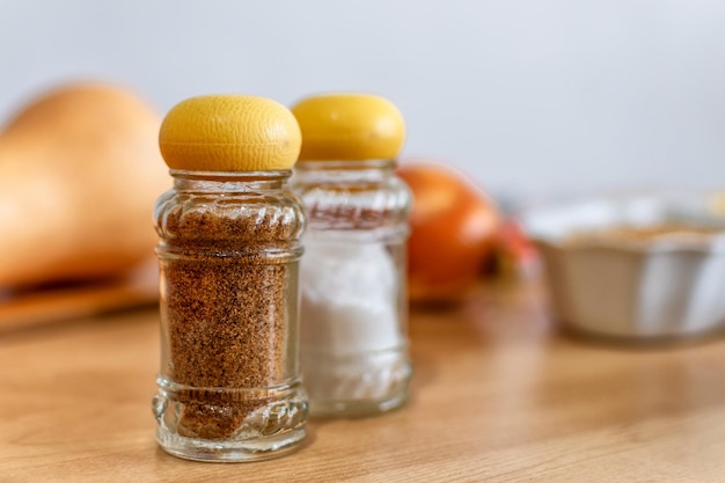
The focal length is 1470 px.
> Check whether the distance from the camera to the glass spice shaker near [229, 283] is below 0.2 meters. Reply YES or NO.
NO
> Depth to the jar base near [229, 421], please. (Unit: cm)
That's 40.7 centimeters.
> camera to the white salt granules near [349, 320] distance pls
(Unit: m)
The depth is 0.458 meters.
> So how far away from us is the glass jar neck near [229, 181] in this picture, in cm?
About 40.5 centimeters.
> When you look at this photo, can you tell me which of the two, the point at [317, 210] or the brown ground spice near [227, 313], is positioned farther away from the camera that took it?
My answer is the point at [317, 210].
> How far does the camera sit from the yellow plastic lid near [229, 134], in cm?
About 39.3 centimeters.
